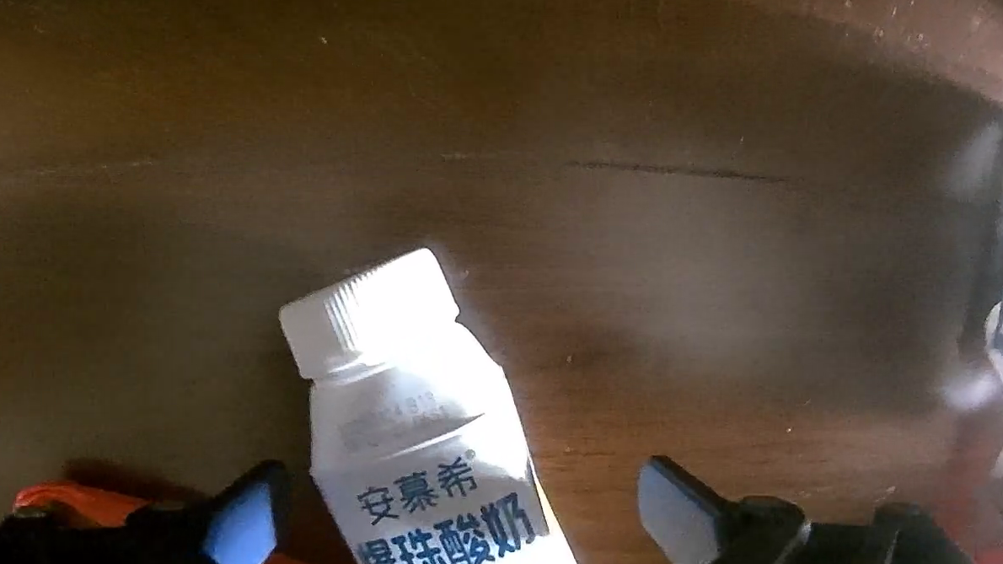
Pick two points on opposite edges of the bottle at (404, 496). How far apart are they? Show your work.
True size ≈ 4.5 cm
Edges: (337, 523), (527, 448)
Size in pixels = √((527 - 337)² + (523 - 448)²) = 204 px
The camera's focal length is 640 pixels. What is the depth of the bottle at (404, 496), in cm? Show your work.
Depth = focal length × true size / size in pixels = 640 × 4.5 / 204 = 14.1 cm
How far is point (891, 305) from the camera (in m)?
0.18
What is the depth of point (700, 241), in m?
0.18
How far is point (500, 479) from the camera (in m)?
0.13
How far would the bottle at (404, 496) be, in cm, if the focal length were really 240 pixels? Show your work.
Depth = focal length × true size / size in pixels = 240 × 4.5 / 204 = 5.3 cm
